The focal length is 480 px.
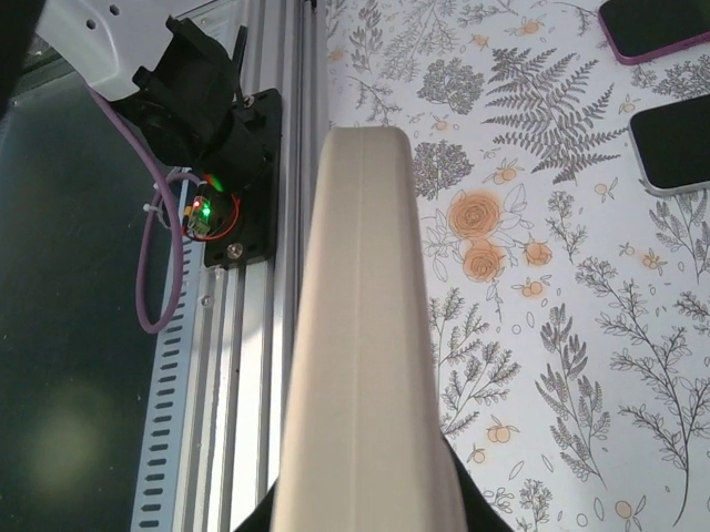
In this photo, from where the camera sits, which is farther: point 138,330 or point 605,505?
point 138,330

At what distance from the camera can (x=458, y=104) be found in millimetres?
415

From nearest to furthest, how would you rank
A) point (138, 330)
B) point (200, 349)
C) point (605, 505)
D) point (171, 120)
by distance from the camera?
point (605, 505) → point (171, 120) → point (200, 349) → point (138, 330)

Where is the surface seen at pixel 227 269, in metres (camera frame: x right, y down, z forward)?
(-0.114, 0.004, 0.433)

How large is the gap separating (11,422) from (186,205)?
26.6 cm

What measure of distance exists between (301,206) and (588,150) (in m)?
0.242

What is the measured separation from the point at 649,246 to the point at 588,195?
5.5 centimetres

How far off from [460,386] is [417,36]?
34.5 cm

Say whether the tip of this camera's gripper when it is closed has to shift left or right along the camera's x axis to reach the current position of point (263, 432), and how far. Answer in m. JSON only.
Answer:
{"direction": "left", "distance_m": 0.073}

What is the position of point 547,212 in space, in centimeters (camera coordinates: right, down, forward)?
(14.0, -3.9, 34.3)

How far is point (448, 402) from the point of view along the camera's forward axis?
1.030 ft

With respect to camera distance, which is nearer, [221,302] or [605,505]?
[605,505]

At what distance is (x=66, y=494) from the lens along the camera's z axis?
0.401 m

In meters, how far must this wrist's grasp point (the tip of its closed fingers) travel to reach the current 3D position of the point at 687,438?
0.249

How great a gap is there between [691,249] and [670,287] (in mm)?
29

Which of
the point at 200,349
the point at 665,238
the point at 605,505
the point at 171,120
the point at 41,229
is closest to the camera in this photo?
the point at 605,505

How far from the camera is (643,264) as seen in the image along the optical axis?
302 millimetres

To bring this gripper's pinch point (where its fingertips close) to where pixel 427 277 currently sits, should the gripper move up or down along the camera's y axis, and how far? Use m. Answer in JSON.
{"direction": "up", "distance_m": 0.026}

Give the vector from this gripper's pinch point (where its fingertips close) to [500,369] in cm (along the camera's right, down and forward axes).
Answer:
(9.1, 3.4, 21.5)

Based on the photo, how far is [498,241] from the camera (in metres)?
0.348

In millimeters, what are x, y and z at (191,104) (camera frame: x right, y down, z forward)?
(-118, -116, 347)

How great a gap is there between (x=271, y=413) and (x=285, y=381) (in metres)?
0.026

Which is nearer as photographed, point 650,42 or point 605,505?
point 605,505

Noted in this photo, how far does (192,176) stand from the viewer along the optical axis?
498 mm

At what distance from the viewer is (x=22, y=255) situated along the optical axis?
1.852ft

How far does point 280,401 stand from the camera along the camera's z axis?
1.188ft

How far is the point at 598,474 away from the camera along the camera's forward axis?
0.265m
